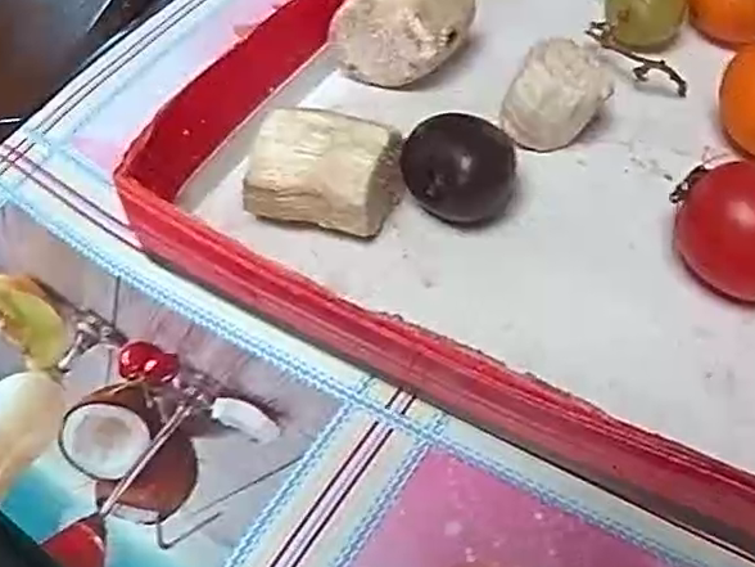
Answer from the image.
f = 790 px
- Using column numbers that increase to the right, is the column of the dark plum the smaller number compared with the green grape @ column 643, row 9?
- Yes.
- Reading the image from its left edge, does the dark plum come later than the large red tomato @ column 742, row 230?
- No.
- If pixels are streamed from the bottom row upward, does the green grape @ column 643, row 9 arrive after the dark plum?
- Yes.
